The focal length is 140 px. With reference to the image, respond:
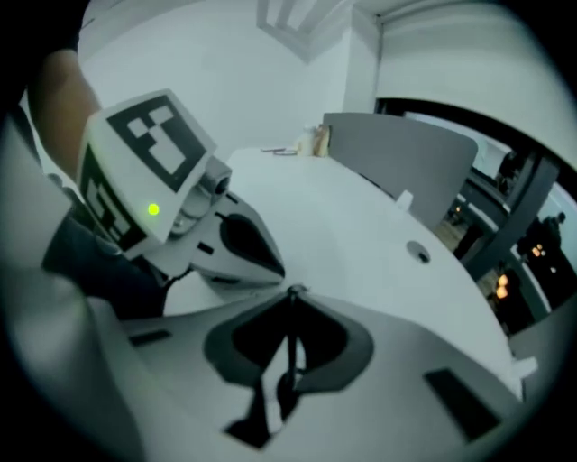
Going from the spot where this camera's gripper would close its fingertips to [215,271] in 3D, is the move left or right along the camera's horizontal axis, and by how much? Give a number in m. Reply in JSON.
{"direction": "left", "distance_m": 0.054}

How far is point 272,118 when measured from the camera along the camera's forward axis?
1.131 meters

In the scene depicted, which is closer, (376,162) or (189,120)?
(189,120)

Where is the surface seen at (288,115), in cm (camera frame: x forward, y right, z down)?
(114.3, -5.0, -113.8)

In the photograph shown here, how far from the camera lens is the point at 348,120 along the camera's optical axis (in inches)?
19.42

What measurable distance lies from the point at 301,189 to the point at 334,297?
0.322 m

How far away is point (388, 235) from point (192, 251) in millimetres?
341

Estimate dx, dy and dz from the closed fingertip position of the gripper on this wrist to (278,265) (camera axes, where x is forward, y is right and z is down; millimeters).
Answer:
(47, -10, -9)

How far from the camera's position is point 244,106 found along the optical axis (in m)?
0.998

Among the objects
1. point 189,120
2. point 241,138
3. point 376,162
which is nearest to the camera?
point 189,120

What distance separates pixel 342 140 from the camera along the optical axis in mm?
583

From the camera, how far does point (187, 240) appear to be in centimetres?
8.3

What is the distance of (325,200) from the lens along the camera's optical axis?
14.24 inches

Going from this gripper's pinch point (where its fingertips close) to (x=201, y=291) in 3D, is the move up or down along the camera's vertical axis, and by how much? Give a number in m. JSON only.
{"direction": "down", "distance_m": 0.040}

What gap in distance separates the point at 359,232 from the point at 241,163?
0.610 m

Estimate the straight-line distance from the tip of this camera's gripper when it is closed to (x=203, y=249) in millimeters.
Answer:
75

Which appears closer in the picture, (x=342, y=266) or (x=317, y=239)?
(x=342, y=266)

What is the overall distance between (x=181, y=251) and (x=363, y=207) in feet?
1.280

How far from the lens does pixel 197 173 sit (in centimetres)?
7.4

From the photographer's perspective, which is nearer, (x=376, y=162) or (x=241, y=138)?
(x=376, y=162)

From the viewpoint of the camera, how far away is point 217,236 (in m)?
0.108

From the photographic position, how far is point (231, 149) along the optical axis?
48.40 inches

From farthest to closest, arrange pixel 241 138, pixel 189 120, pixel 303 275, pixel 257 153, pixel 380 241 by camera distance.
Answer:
pixel 241 138
pixel 257 153
pixel 380 241
pixel 303 275
pixel 189 120

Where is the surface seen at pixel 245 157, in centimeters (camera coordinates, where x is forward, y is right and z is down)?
(70.2, -27.1, -40.5)

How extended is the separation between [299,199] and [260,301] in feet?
0.997

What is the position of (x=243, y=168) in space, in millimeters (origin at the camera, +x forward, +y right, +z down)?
(548, -216, -263)

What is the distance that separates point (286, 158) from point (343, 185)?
0.392 meters
